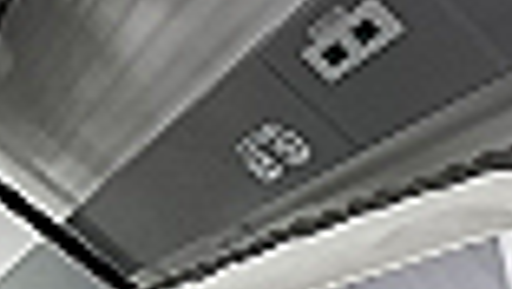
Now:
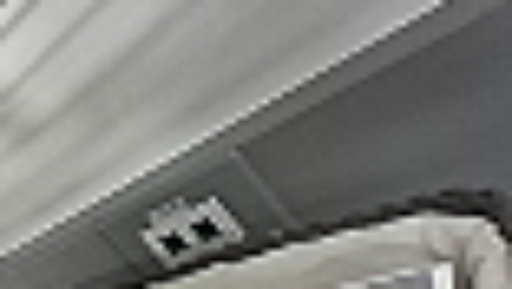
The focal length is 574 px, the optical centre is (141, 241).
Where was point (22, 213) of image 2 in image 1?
[184, 76]
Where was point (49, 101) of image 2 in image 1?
out of view
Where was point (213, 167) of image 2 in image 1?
out of view
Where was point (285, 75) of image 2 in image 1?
out of view
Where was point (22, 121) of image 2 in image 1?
out of view
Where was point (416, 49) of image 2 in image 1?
out of view
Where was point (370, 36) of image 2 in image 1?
out of view
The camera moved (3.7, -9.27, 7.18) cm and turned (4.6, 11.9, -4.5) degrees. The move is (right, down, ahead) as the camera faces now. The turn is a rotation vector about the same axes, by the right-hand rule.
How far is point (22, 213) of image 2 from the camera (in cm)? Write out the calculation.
Same point in image 1: (184, 76)
Lens distortion: small
Without the rotation = (184, 76) rotated by (-4.6, -11.9, 4.5) degrees = (76, 124)
Parallax in y = 124 − 213 = -89 px
Pixels from centre = 124 − 241 = -117 px
Depth = (focal length × move down − pixels from centre × move ahead) / parallax = (574 × (-9.27) − (-117) × 7.18) / (-89) = (-5320.98 − (-840.06)) / (-89) = -4480.92 / (-89) = 50.3 cm
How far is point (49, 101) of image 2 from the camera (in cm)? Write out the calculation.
Same point in image 1: out of view, so can't triangulate
Depth by eye ≈ 39.9 cm
